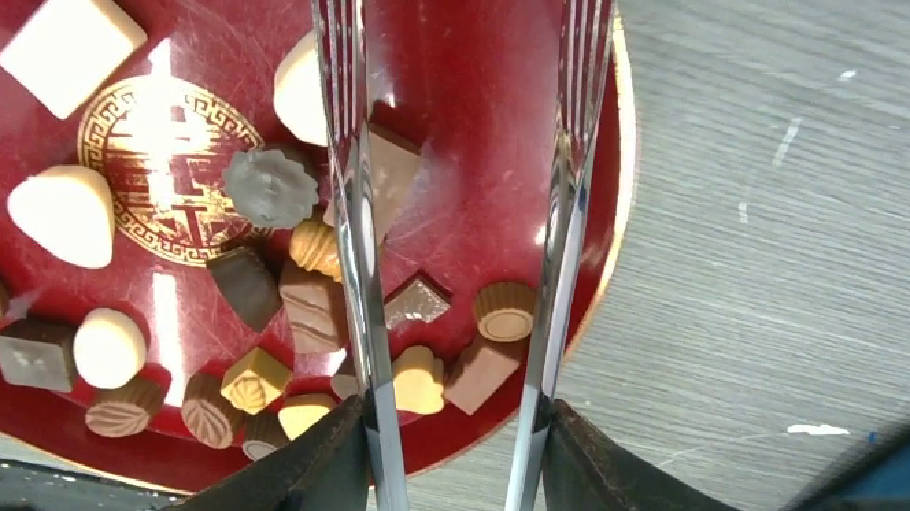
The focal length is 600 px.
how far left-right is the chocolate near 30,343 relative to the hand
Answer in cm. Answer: Best guess: 17.1 cm to the left.
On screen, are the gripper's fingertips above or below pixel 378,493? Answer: The gripper's fingertips appear above pixel 378,493 in the picture.
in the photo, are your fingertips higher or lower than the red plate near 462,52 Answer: The fingertips are lower in the photo.
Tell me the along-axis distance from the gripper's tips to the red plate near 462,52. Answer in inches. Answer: About 3.9 in.
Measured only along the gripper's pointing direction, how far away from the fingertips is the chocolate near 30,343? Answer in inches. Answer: Estimated 2.6 in.
